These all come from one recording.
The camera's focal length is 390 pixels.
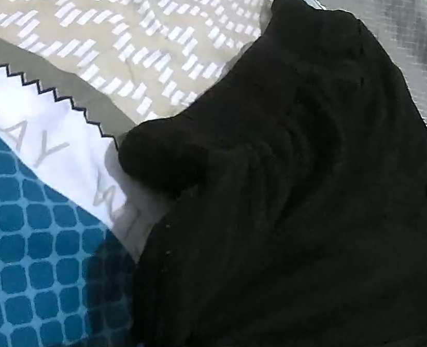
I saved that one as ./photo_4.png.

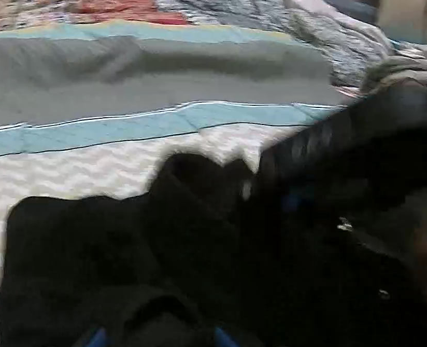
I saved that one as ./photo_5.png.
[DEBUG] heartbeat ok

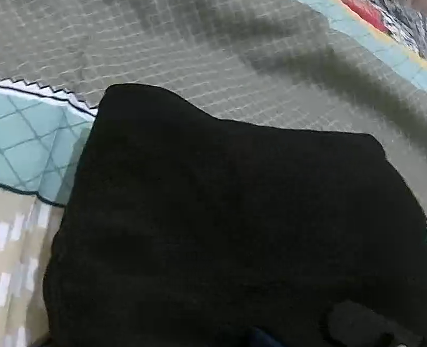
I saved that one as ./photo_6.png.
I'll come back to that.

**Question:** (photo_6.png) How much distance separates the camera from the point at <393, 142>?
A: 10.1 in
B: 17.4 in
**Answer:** B: 17.4 in

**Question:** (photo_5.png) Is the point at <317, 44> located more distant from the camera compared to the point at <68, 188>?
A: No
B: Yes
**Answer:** B: Yes

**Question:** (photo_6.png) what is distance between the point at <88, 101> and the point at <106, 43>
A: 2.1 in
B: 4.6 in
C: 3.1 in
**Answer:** C: 3.1 in

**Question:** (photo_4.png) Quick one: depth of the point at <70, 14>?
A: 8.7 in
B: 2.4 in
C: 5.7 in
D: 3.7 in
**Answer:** A: 8.7 in

